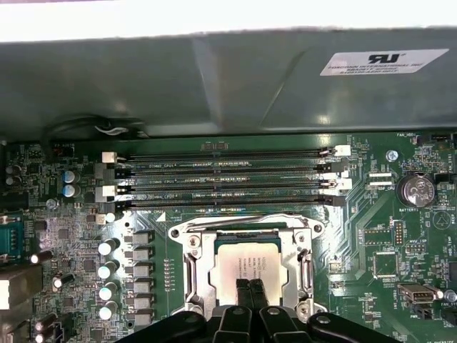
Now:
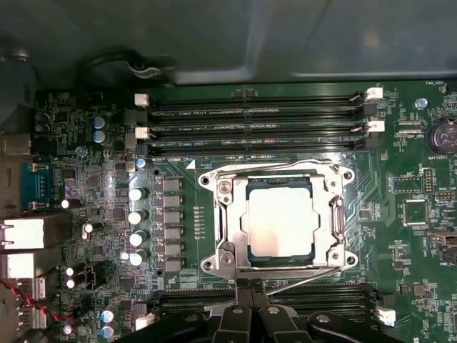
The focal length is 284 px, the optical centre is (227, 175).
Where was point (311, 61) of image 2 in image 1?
[277, 121]
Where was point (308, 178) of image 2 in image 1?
[276, 232]
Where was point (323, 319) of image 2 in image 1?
on the gripper
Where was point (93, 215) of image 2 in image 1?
[64, 267]
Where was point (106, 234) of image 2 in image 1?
[77, 286]
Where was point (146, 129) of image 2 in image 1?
[113, 188]
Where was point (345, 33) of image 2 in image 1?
[303, 106]
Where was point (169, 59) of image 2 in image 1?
[135, 120]
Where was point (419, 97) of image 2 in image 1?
[390, 149]
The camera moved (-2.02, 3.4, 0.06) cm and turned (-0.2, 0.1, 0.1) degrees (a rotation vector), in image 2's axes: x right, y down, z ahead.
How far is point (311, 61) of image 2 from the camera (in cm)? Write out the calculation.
Match in image 1: (277, 121)
Lens distortion: small
Without the rotation = (277, 121) rotated by (0.2, -0.1, -0.1) degrees = (276, 120)
Shift in y = 120 - 61 = 59 px
Pixels from centre = 120 - 175 = -55 px
Depth = (focal length * move down - pixels from centre * move ahead) / shift = (284 * 3.4 - (-55) * 0.06) / 59 = (965.6 - (-3.3)) / 59 = 968.9 / 59 = 16.4 cm
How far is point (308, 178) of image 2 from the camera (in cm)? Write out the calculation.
Match in image 1: (276, 232)
Lens distortion: small
Without the rotation = (276, 232) rotated by (0.2, -0.1, -0.1) degrees = (276, 231)
Shift in y = 231 - 178 = 53 px
Pixels from centre = 231 - 175 = 56 px
Depth = (focal length * move down - pixels from centre * move ahead) / shift = (284 * 3.4 - 56 * 0.06) / 53 = (965.6 - 3.36) / 53 = 962.24 / 53 = 18.2 cm
